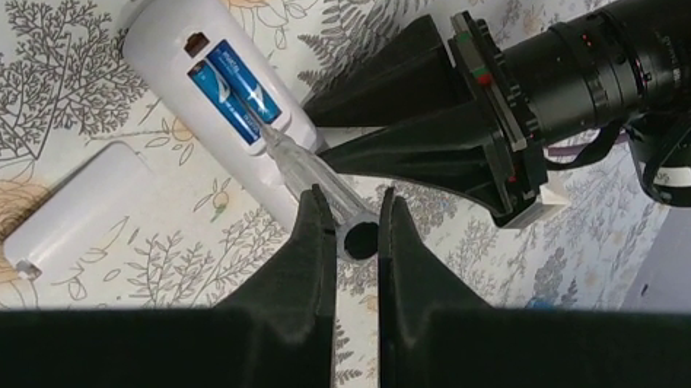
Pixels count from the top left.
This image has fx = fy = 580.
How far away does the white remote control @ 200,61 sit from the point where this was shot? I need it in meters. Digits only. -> 0.225
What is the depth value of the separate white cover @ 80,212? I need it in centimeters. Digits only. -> 22.8
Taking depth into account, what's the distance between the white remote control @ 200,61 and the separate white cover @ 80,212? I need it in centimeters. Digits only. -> 7.7
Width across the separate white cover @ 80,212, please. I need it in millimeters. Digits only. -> 28
